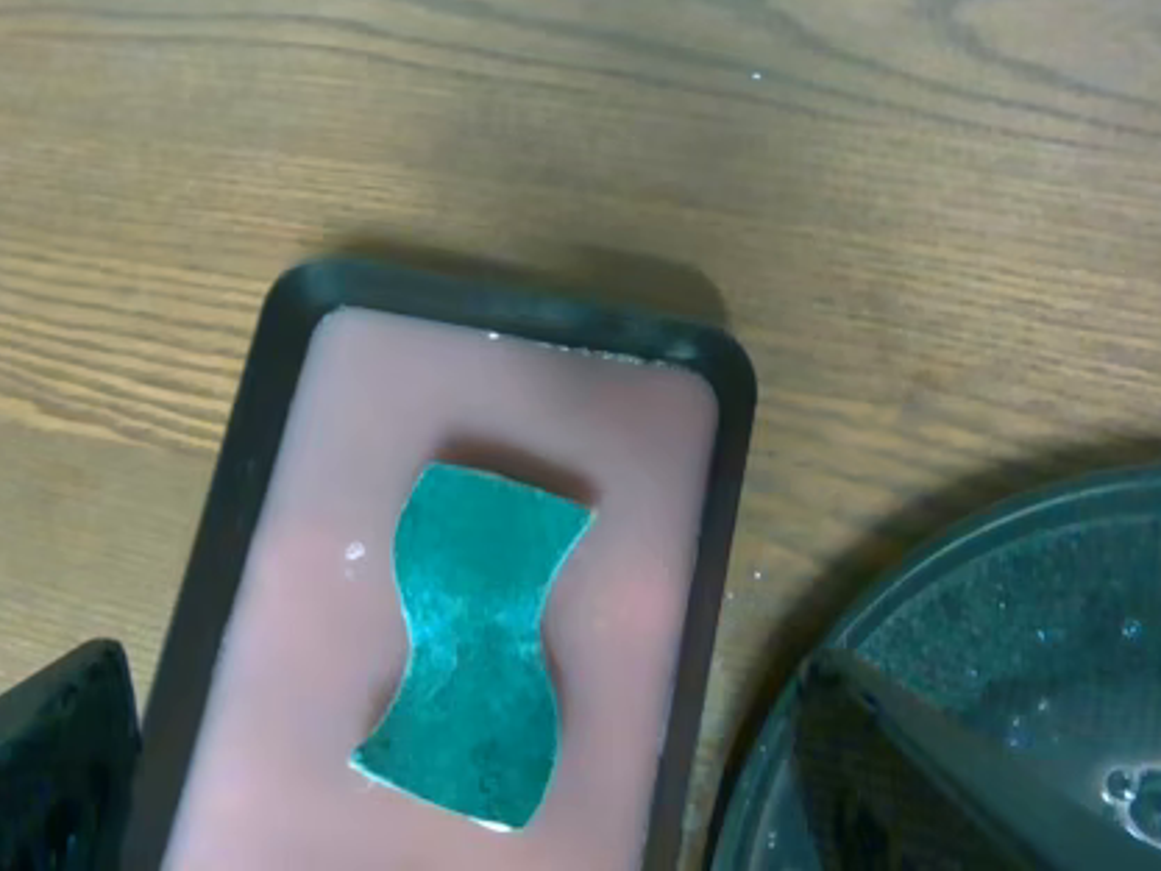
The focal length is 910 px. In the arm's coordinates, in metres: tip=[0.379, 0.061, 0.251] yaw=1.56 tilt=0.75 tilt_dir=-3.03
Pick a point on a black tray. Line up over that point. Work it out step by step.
Black tray: pixel (335, 285)
Going straight down, the gripper lands at: (533, 656)
Gap right in the image ~ -0.082 m
Gap up in the image ~ 0.149 m
Image right, in the arm's axes = (cos(yaw), sin(yaw)) = (cos(1.56), sin(1.56)) = (0.011, 1.000)
Image up, in the arm's axes = (-sin(yaw), cos(yaw)) = (-1.000, 0.011)
Move = gap right * image right + gap up * image up = -0.082 * (0.011, 1.000) + 0.149 * (-1.000, 0.011) = (-0.150, -0.080) m
New position = tip + move = (0.379, 0.061) + (-0.150, -0.080) = (0.229, -0.019) m
Length of the move = sqrt((-0.150)**2 + (-0.080)**2) = 0.170 m
Lined up before the move (within 0.02 m)? 0.170 >= 0.02, so no
